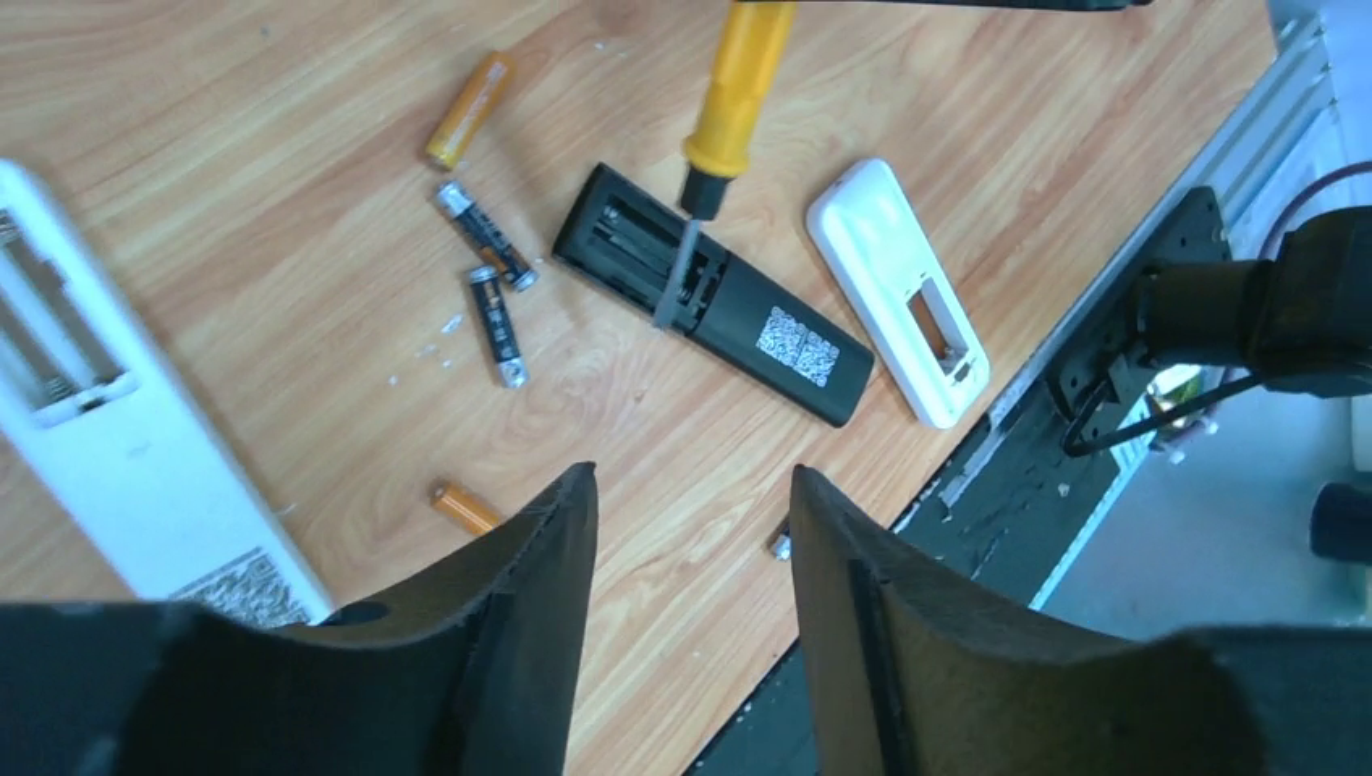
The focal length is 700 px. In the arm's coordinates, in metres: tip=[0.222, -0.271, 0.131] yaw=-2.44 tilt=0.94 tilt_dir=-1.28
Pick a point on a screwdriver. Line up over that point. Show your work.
Screwdriver: pixel (730, 130)
Where the gripper would land: (532, 423)
Offset right in the image: about 0.025 m
Offset up in the image: about 0.084 m
Image right, in the arm's axes = (cos(yaw), sin(yaw)) = (cos(-2.44), sin(-2.44)) = (-0.764, -0.645)
Image up, in the arm's axes = (-sin(yaw), cos(yaw)) = (0.645, -0.764)
Move = offset right * image right + offset up * image up = 0.025 * (-0.764, -0.645) + 0.084 * (0.645, -0.764) = (0.035, -0.080) m
Target = tip + move = (0.222, -0.271) + (0.035, -0.080) = (0.257, -0.351) m
Length of the move = sqrt(0.035^2 + (-0.080)^2) = 0.087 m
Already lined up (within 0.02 m)? 0.087 >= 0.02, so no
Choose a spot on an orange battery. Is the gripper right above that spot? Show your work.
Orange battery: pixel (470, 112)
Where the gripper would land: (532, 423)
Offset right in the image: about -0.024 m
Offset up in the image: about 0.104 m
Image right, in the arm's axes = (cos(yaw), sin(yaw)) = (cos(-2.44), sin(-2.44)) = (-0.764, -0.645)
Image up, in the arm's axes = (-sin(yaw), cos(yaw)) = (0.645, -0.764)
Move = offset right * image right + offset up * image up = -0.024 * (-0.764, -0.645) + 0.104 * (0.645, -0.764) = (0.085, -0.064) m
Target = tip + move = (0.222, -0.271) + (0.085, -0.064) = (0.307, -0.335) m
Length of the move = sqrt(0.085^2 + (-0.064)^2) = 0.106 m
Lined up (within 0.02 m)? 0.106 >= 0.02, so no
